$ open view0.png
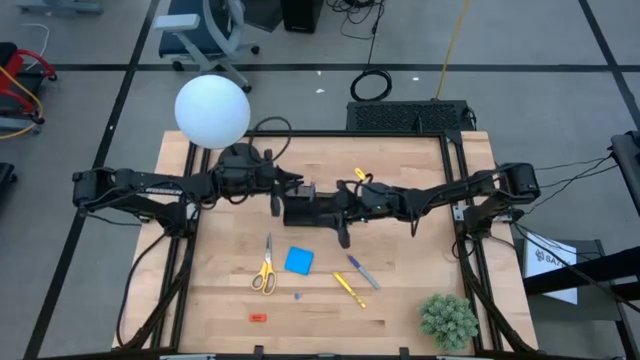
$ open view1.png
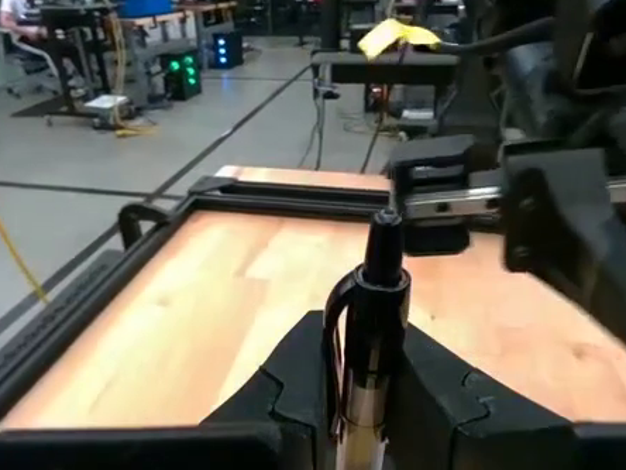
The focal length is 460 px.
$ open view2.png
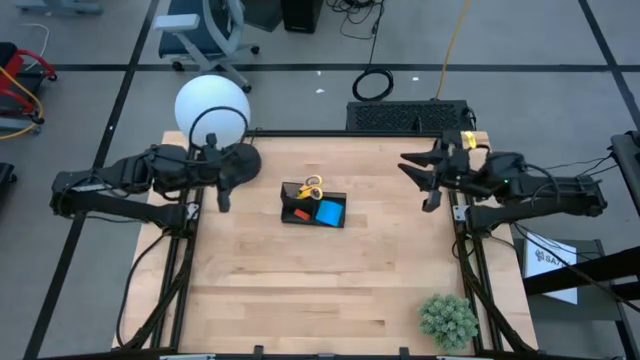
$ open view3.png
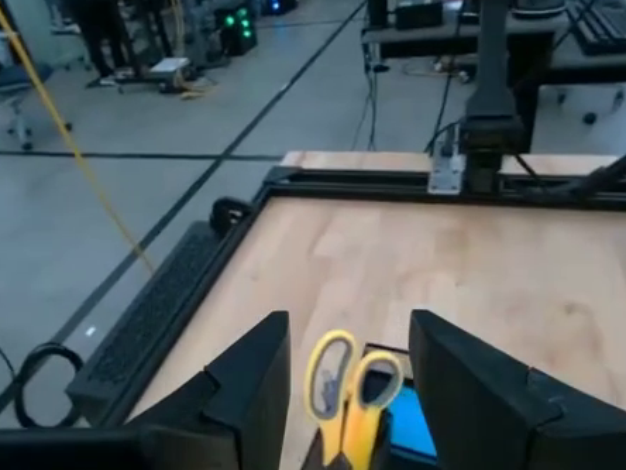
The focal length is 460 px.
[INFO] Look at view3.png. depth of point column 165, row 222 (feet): 8
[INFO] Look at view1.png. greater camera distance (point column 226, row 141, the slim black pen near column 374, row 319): point column 226, row 141
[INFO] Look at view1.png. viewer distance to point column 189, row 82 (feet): 15
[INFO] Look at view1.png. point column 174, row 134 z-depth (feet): 12
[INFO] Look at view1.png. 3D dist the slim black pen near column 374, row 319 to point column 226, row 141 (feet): 12
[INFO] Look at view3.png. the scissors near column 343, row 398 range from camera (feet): 1
